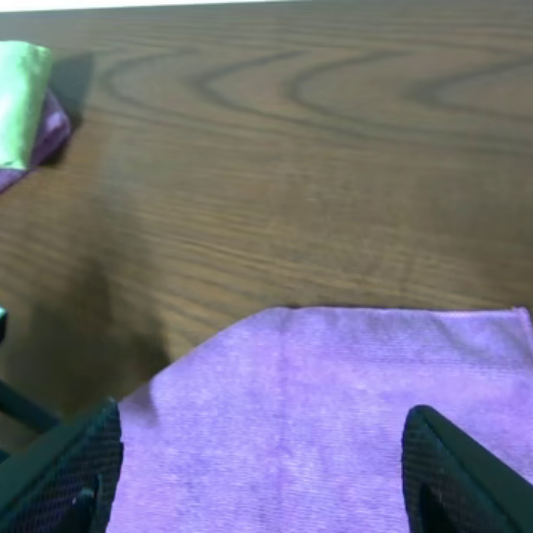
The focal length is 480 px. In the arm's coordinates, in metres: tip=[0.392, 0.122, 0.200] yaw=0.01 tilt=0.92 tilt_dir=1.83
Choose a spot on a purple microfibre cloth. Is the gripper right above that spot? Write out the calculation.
Purple microfibre cloth: pixel (262, 424)
Where the gripper would land: (374, 477)
Error right in the picture ≈ -0.066 m
Error up in the picture ≈ 0.032 m
Picture right, in the arm's axes = (cos(yaw), sin(yaw)) = (cos(0.01), sin(0.01)) = (1.000, 0.010)
Picture up, in the arm's axes = (-sin(yaw), cos(yaw)) = (-0.010, 1.000)
Move = error right * picture right + error up * picture up = -0.066 * (1.000, 0.010) + 0.032 * (-0.010, 1.000) = (-0.066, 0.031) m
New position = tip + move = (0.392, 0.122) + (-0.066, 0.031) = (0.326, 0.153) m
Distance to move = sqrt((-0.066)^2 + 0.031^2) = 0.073 m
Lined up (within 0.02 m)? 0.073 >= 0.02, so no
